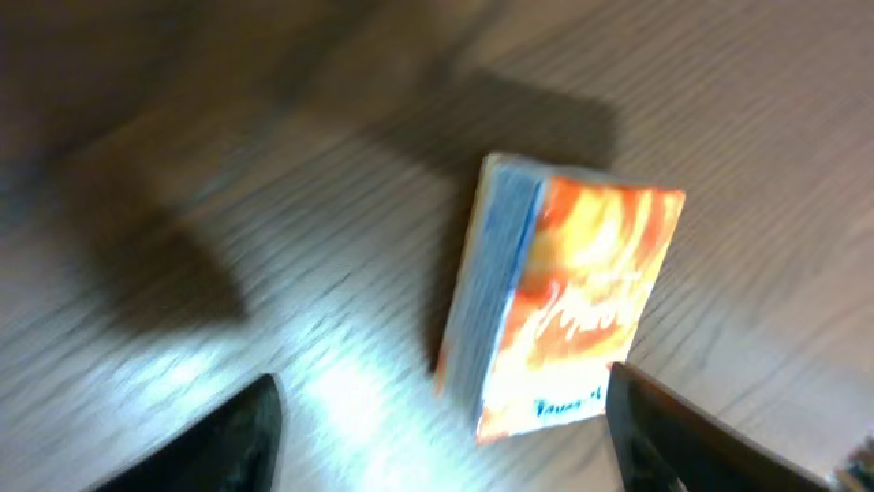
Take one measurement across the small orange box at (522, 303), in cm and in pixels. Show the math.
Actual span ≈ 5.1 cm
Opposite edges: (456, 288), (635, 329)
Span in pixels = √((635 − 456)² + (329 − 288)²) = 184 px
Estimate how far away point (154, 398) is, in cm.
10.3
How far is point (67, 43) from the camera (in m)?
0.075
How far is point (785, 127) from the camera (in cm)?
17.1
